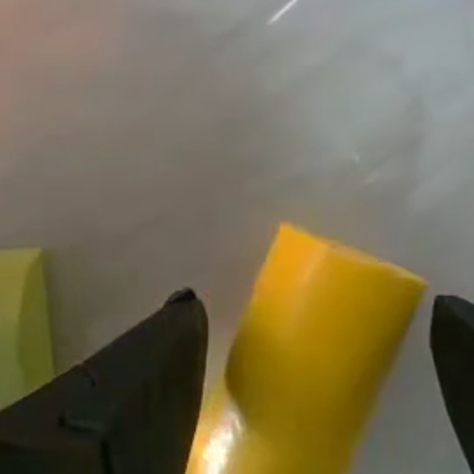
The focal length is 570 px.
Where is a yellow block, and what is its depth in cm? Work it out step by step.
Location: (333, 301)
Edge pixels: (226, 370), (361, 428)
Size in the image = sqrt((361 - 226)**2 + (428 - 370)**2) = 147 px
Actual size ~ 2.9 cm
Distance from the camera = focal length * actual size / size in the image = 570 * 2.9 / 147 = 11.2 cm
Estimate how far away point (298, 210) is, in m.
0.137
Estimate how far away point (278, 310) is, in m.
0.108
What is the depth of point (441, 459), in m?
0.145
